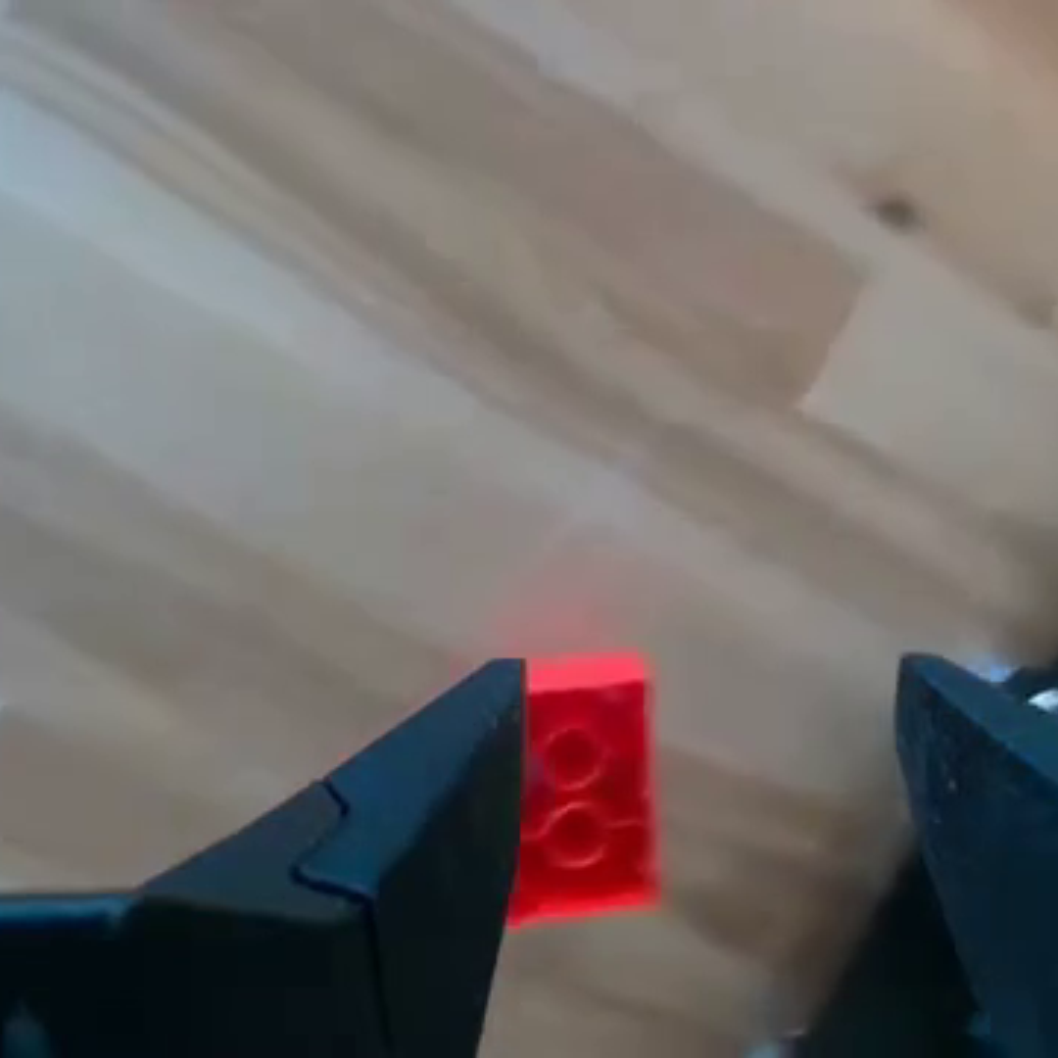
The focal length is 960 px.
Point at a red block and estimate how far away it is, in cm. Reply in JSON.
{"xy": [583, 771], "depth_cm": 18.8}
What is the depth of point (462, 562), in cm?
20.4
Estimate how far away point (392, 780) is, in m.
0.074
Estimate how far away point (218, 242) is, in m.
0.189
